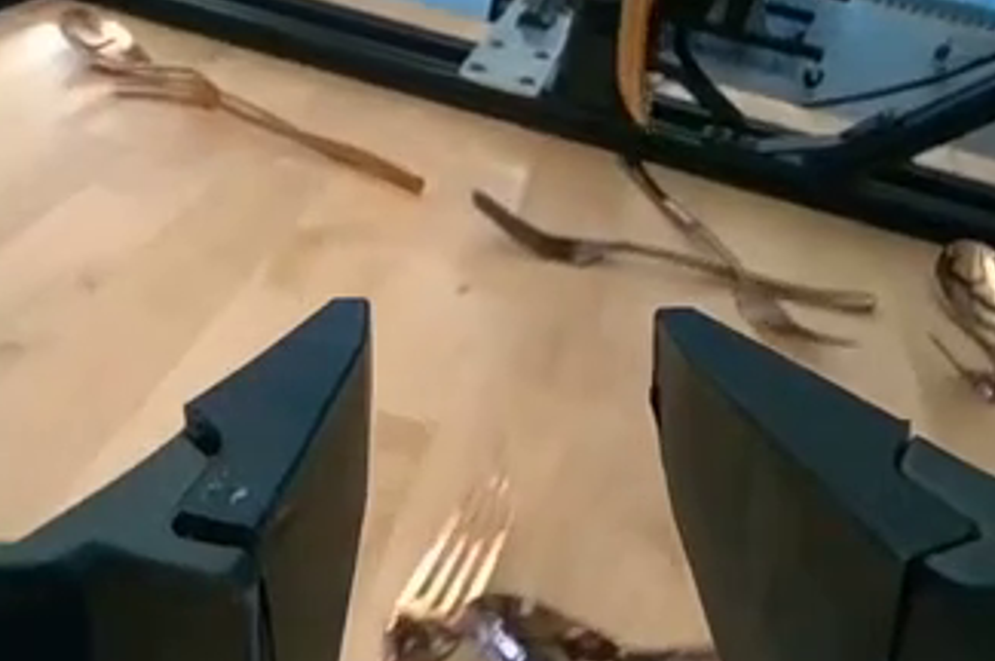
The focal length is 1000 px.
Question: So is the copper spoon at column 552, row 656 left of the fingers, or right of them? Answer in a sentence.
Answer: For alignment with the copper spoon at column 552, row 656, the direction of travel is right.

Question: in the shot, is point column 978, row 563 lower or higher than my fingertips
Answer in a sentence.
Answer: In the shot, point column 978, row 563 appears lower than the fingertips.

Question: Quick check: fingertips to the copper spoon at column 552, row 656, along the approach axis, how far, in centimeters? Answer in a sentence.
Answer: The along-axis distance from the fingertips to the copper spoon at column 552, row 656 works out to 11.7 centimeters.

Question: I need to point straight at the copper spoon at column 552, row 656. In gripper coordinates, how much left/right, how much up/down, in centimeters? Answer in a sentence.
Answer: It's 2.2 centimeters right and 15.8 centimeters down in the gripper's frame.

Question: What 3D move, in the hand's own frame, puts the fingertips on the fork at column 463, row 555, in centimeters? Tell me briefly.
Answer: Move 0.2 centimeters left, 14.9 centimeters down and 14.9 centimeters forward.

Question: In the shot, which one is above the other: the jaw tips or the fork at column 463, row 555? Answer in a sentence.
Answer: The jaw tips appear above the fork at column 463, row 555 in the shot.

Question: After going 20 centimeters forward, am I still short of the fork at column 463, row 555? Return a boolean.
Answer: false

